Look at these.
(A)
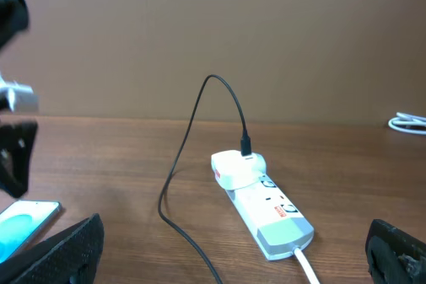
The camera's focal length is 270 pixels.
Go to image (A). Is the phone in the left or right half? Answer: left
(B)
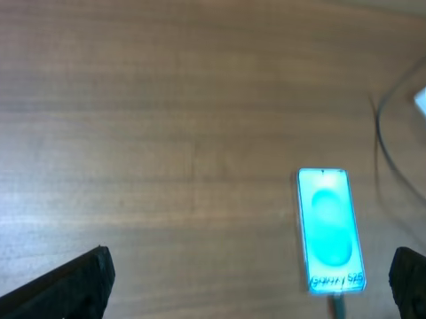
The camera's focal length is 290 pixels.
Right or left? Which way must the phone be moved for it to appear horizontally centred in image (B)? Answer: left
